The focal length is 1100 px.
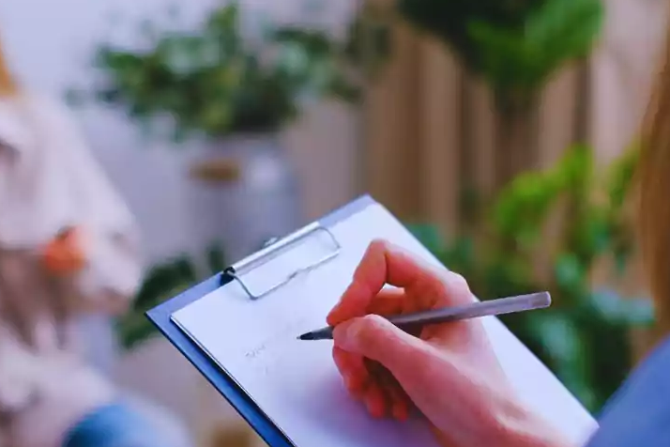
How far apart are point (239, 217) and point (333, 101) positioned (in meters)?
0.61

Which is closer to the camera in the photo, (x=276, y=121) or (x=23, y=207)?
(x=23, y=207)

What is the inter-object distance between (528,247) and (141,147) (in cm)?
85

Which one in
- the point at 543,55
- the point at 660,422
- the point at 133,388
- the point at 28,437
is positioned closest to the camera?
the point at 660,422

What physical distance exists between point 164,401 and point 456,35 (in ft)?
3.35

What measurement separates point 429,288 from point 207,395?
159 centimetres

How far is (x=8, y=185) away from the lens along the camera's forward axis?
5.34ft

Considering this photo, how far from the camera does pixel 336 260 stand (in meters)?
0.76

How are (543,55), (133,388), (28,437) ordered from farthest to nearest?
(133,388) > (543,55) > (28,437)

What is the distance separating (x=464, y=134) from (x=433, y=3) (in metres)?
0.50

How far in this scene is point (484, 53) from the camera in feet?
6.49

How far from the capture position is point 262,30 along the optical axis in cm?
210

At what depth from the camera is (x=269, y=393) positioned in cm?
65

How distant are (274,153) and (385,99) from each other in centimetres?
56

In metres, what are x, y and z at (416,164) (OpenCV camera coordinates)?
(0.19, -0.14, 2.56)

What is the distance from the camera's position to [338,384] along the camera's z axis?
0.70 m

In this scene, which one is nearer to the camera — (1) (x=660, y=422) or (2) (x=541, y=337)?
(1) (x=660, y=422)

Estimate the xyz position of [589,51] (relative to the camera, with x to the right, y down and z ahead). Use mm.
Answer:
(459, -312, 2031)

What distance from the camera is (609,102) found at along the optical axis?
210 centimetres

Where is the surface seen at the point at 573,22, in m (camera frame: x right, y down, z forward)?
(0.40, -0.34, 1.90)

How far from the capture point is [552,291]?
6.23 feet

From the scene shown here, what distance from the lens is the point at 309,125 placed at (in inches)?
100

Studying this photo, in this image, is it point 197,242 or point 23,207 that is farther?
point 197,242
